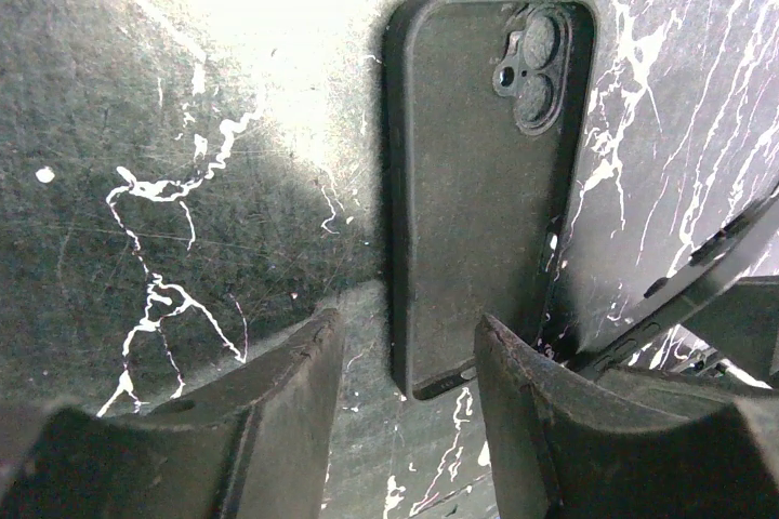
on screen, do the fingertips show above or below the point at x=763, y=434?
above
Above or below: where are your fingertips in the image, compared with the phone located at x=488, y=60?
below
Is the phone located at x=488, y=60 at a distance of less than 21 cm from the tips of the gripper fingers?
yes
